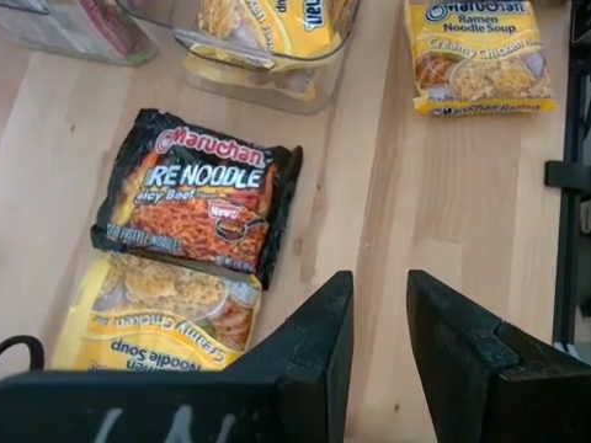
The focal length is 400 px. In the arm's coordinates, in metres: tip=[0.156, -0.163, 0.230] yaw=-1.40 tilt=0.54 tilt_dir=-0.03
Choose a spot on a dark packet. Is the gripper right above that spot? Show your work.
Dark packet: pixel (196, 196)
Spot straight below the gripper: (327, 297)
Error right in the image ≈ -0.107 m
Error up in the image ≈ 0.079 m
Image right, in the arm's axes = (cos(yaw), sin(yaw)) = (cos(-1.40), sin(-1.40)) = (0.170, -0.985)
Image up, in the arm's axes = (-sin(yaw), cos(yaw)) = (0.985, 0.170)
Move = error right · image right + error up · image up = -0.107 · (0.170, -0.985) + 0.079 · (0.985, 0.170) = (0.060, 0.119) m
Target = tip + move = (0.156, -0.163) + (0.060, 0.119) = (0.216, -0.044) m
Distance to move = √(0.060² + 0.119²) = 0.133 m
Lined up (within 0.02 m)? 0.133 ≥ 0.02, so no
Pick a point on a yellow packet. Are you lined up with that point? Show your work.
Yellow packet: pixel (160, 326)
Spot straight below the gripper: (327, 297)
Error right in the image ≈ -0.128 m
Error up in the image ≈ -0.022 m
Image right, in the arm's axes = (cos(yaw), sin(yaw)) = (cos(-1.40), sin(-1.40)) = (0.170, -0.985)
Image up, in the arm's axes = (-sin(yaw), cos(yaw)) = (0.985, 0.170)
Move = error right · image right + error up · image up = -0.128 · (0.170, -0.985) + (-0.022) · (0.985, 0.170) = (-0.043, 0.122) m
Target = tip + move = (0.156, -0.163) + (-0.043, 0.122) = (0.113, -0.041) m
Distance to move = √((-0.043)² + 0.122²) = 0.129 m
Lined up (within 0.02 m)? 0.129 ≥ 0.02, so no
